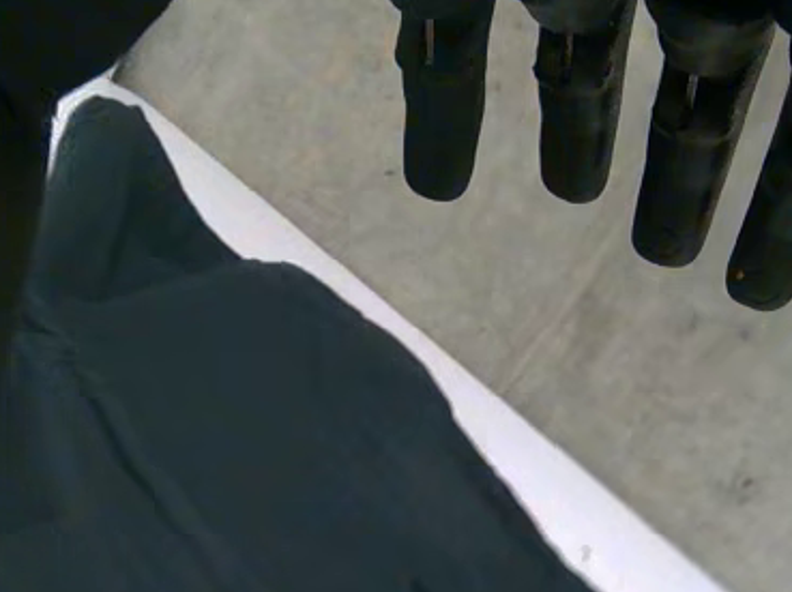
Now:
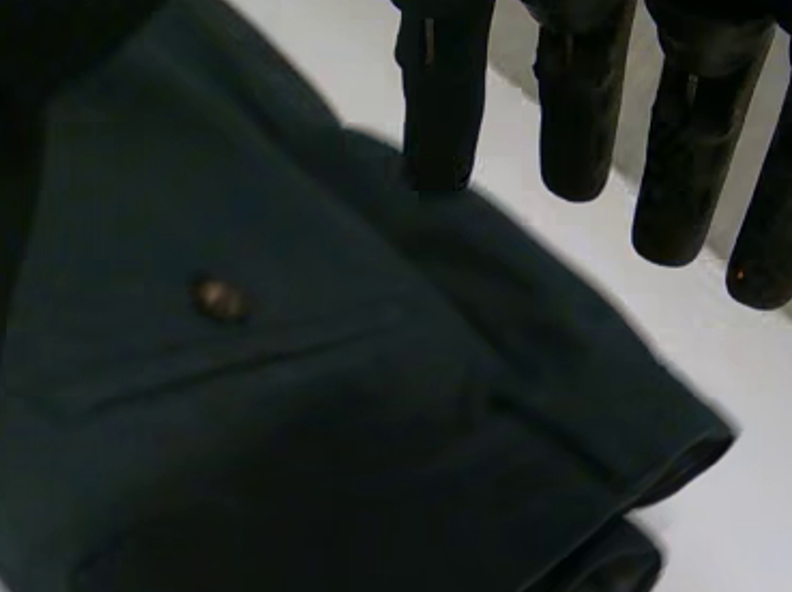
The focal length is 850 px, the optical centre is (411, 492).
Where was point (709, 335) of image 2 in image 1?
[626, 583]
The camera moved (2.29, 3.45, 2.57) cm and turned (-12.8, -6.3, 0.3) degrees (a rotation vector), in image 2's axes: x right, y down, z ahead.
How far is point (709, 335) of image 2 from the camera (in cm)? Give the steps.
Match in image 1: (626, 583)
Lens distortion: small
Without the rotation = (626, 583) rotated by (12.8, 6.3, -0.3) degrees = (729, 391)
Disparity in y = 391 - 335 = 56 px
Pixels from centre = 391 - 492 = -101 px
Depth = (focal length * move down - pixels from centre * move ahead) / disparity = (850 * 3.45 - (-101) * 2.57) / 56 = (2932.5 - (-259.57)) / 56 = 3192.07 / 56 = 57.0 cm
